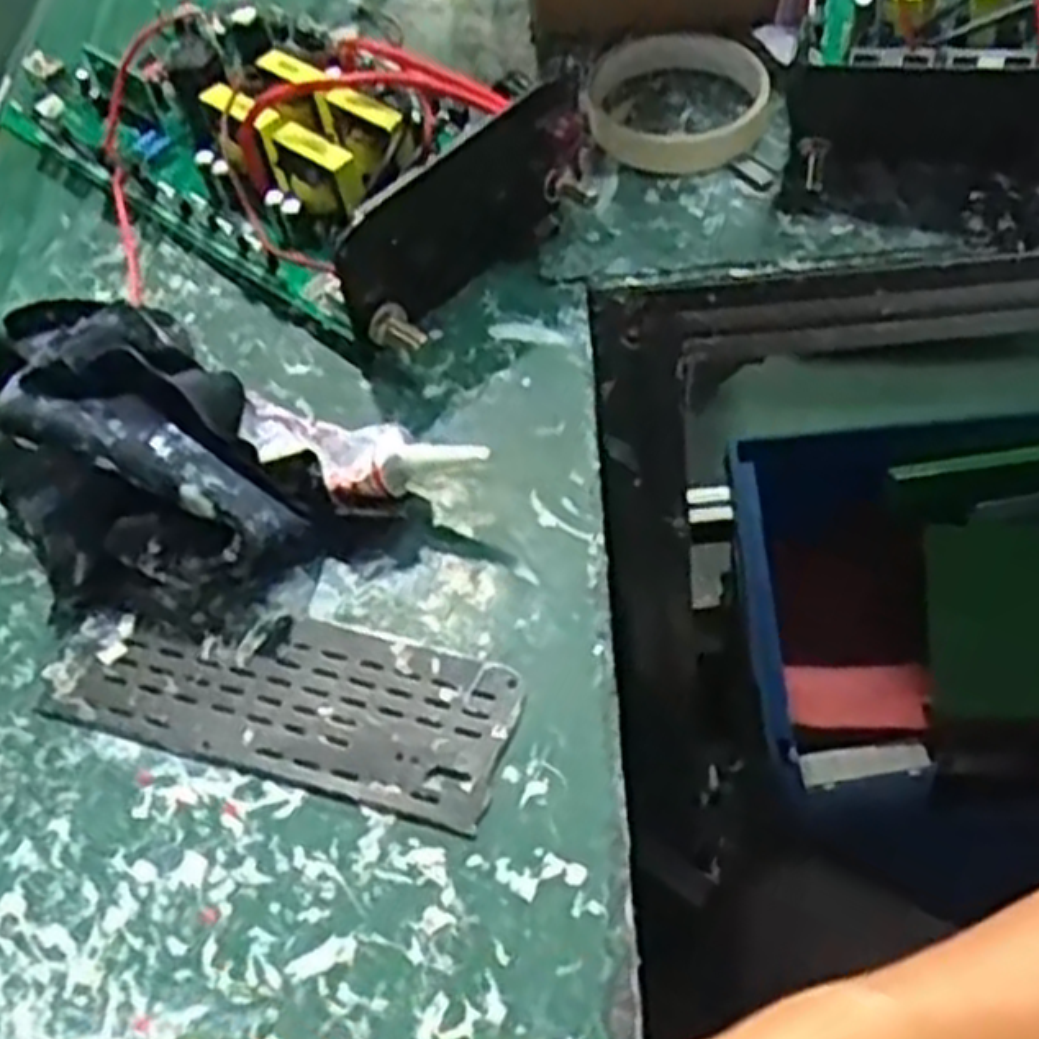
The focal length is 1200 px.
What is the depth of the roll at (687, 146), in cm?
56.9
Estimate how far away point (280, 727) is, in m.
0.400
